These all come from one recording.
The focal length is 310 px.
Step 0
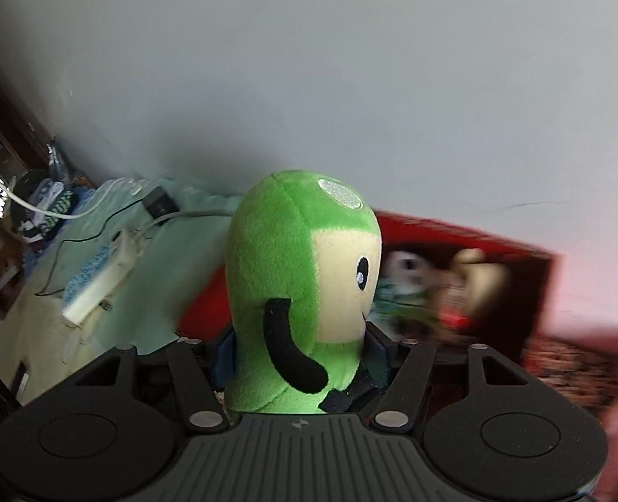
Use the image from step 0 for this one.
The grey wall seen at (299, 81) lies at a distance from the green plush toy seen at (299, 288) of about 27.4 centimeters.
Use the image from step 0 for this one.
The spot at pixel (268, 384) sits 10.0 centimeters from the camera.
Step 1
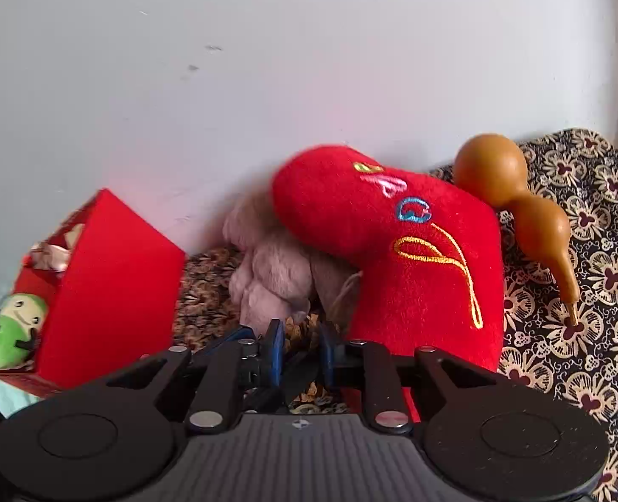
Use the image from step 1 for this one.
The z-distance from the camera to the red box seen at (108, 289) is 22.2 centimeters.
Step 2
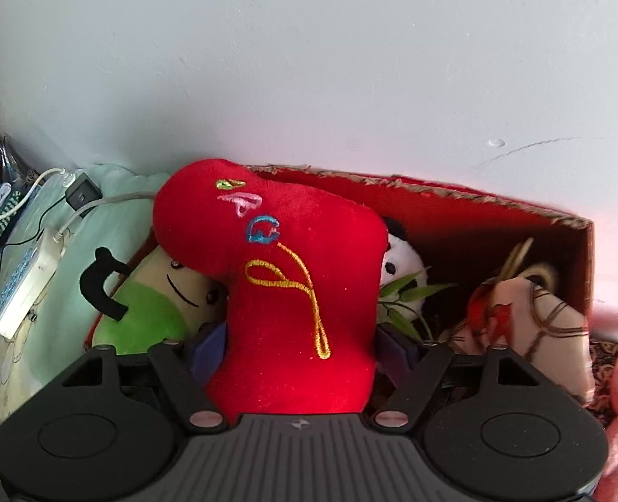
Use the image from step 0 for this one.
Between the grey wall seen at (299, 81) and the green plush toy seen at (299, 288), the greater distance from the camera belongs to the grey wall.
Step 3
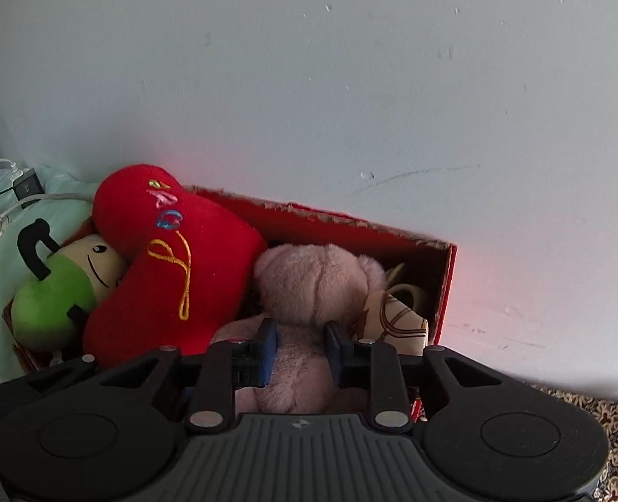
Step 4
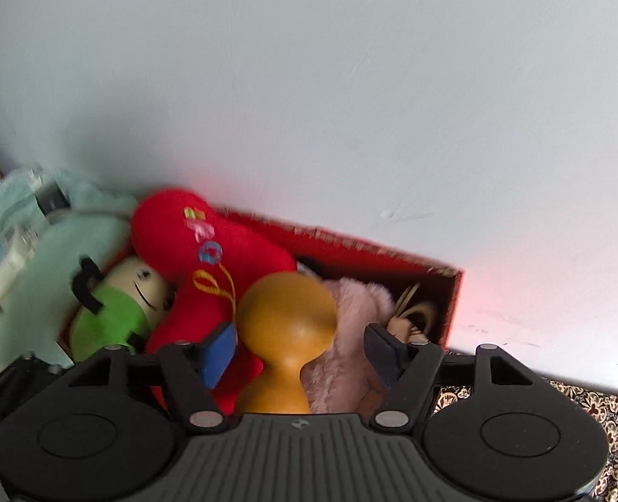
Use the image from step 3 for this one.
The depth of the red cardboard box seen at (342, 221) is 21.1 centimeters.
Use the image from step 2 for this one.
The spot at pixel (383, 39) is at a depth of 12.1 centimeters.
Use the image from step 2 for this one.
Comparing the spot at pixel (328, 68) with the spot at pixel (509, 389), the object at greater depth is the spot at pixel (328, 68).
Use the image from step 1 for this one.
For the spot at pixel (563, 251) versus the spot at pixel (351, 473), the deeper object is the spot at pixel (563, 251).
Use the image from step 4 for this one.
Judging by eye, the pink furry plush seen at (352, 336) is 20.2 centimeters from the camera.
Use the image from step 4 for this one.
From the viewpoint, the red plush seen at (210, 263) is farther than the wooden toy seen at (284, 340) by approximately 7.7 centimeters.
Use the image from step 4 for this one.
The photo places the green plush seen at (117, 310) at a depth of 19.7 centimeters.
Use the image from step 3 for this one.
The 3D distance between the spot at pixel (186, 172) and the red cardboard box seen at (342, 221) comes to 14.5 centimeters.
